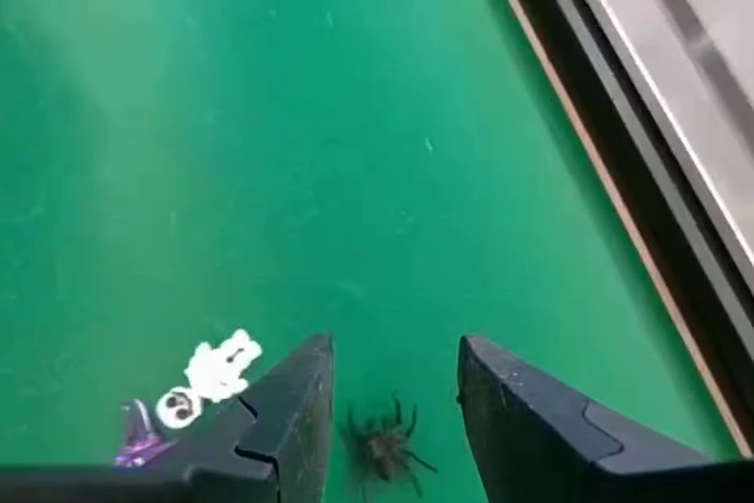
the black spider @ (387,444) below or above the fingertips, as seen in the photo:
below
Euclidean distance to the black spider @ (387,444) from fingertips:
6.5 cm
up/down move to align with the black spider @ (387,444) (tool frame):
down: 5.2 cm
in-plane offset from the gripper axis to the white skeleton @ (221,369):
left: 5.4 cm; down: 2.8 cm
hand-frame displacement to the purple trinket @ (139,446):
left: 7.9 cm; down: 4.8 cm; forward: 3.2 cm
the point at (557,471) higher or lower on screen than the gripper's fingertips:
lower
